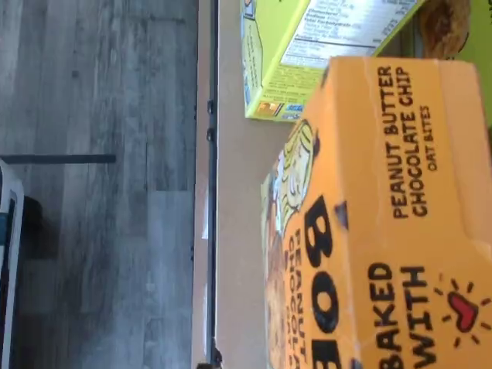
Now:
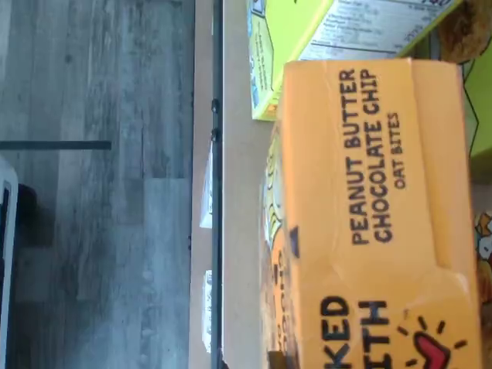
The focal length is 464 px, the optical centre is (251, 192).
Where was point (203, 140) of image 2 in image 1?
[204, 150]
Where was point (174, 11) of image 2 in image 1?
[177, 29]
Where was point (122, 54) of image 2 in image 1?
[127, 71]
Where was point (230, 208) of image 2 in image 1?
[224, 202]
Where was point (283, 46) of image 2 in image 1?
[270, 43]
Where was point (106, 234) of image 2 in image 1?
[110, 246]
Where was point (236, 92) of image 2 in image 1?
[230, 93]
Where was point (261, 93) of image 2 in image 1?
[253, 92]
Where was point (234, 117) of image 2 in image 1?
[228, 117]
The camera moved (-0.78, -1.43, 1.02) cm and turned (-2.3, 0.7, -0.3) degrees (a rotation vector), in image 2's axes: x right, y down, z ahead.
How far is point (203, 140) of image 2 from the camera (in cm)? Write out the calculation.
Same point in image 1: (204, 150)
Lens distortion: small
Corrected for the turn = (204, 150) rotated by (2.3, -0.7, 0.3) degrees = (198, 131)
Shift in y = 131 − 140 = -9 px, too small to triangulate
Estimated depth ≈ 93.6 cm
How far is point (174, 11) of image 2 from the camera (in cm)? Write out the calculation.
Same point in image 1: (177, 29)
Lens distortion: small
Corrected for the turn = (177, 29) rotated by (2.3, -0.7, 0.3) degrees = (171, 7)
Shift in y = 7 − 11 = -4 px, too small to triangulate
Estimated depth ≈ 107.3 cm
